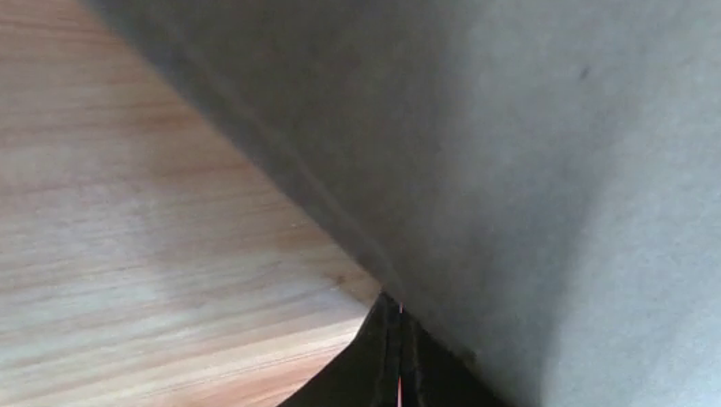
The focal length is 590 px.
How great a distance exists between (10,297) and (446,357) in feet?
0.261

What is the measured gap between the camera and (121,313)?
12.2 centimetres

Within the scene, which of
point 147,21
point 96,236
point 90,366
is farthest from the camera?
point 90,366

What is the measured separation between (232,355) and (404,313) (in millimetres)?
48

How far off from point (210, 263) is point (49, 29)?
2.09 inches

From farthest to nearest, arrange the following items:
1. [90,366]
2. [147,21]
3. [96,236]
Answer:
[90,366] > [96,236] > [147,21]

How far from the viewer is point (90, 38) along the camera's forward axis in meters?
0.084

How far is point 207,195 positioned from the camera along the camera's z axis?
0.108 m

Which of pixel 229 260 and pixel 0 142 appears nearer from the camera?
pixel 0 142

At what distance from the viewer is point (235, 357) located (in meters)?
0.145

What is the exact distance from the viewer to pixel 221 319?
0.133m

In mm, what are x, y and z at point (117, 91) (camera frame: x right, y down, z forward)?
(-36, -16, 90)

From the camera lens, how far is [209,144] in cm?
10.1

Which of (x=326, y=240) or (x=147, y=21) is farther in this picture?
(x=326, y=240)

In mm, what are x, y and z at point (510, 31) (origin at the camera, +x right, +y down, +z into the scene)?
(23, -27, 91)

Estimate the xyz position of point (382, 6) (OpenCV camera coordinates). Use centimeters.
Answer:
(0.3, -2.8, 8.6)

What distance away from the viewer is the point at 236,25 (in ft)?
0.280

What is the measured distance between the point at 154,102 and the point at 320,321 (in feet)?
0.237

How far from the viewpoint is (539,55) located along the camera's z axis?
0.307 ft

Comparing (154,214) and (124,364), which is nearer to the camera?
(154,214)

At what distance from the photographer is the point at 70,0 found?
8.0 cm

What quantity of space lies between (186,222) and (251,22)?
0.042 metres
